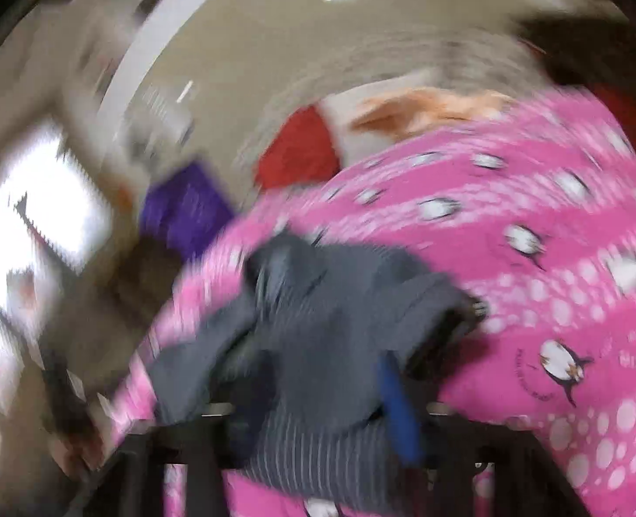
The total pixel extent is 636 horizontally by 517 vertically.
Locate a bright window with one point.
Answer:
(34, 219)

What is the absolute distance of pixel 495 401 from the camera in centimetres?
15.7

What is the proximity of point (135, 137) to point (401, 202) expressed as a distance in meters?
2.215

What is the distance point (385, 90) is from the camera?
0.696 m

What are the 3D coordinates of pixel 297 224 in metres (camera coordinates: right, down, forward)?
(-0.038, -0.064, 0.499)

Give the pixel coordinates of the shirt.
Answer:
(321, 328)

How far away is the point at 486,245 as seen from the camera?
0.243 metres

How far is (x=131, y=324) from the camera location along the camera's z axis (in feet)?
7.150

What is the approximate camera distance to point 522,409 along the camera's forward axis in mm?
138

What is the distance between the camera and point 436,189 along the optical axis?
0.327 meters

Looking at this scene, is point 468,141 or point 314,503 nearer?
point 314,503

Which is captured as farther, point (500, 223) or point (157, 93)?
point (157, 93)

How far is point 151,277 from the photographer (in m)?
2.416

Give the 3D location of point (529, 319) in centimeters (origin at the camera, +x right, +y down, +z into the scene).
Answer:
(18.4, 4.7, 17.8)

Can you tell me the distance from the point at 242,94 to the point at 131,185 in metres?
1.595

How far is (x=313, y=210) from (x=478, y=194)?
0.296 m

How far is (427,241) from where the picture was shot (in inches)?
11.30

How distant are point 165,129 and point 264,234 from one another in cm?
164.8

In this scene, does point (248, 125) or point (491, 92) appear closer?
point (491, 92)
